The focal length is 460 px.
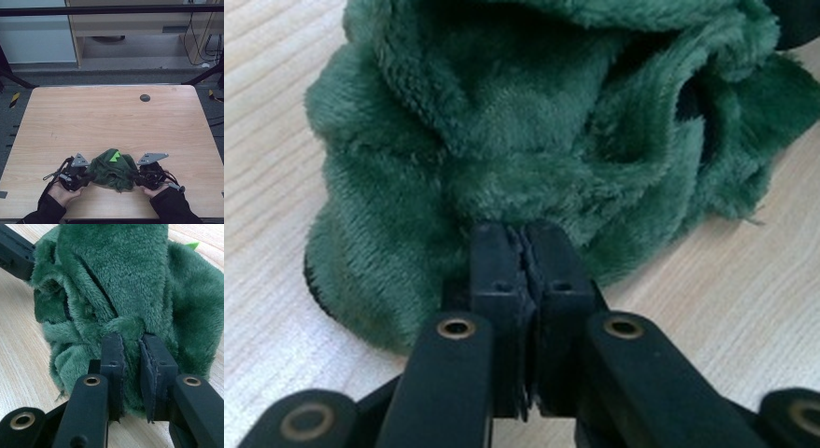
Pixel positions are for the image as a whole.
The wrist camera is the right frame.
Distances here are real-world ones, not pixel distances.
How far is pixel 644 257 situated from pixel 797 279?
70mm

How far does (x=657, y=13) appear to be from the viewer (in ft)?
0.366

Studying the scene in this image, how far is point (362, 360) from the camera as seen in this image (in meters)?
0.124

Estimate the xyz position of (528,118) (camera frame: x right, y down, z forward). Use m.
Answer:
(0.001, -0.026, 0.115)

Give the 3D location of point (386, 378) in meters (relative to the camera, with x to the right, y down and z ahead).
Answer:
(-0.038, 0.043, 0.124)

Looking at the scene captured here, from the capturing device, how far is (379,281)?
0.348 feet

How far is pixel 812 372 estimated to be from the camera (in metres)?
0.156

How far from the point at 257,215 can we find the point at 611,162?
10.4 cm

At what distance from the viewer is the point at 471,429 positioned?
50 millimetres

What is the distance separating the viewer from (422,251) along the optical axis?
0.105 metres

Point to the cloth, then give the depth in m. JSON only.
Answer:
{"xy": [547, 111], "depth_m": 0.117}

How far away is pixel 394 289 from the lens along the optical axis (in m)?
0.106

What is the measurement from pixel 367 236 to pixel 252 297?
0.053 m

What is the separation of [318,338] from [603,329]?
8.9cm

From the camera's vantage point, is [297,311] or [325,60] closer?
[297,311]

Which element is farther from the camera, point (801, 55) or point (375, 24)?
point (801, 55)

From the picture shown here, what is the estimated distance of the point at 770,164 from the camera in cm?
15.4

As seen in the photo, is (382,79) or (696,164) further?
(696,164)
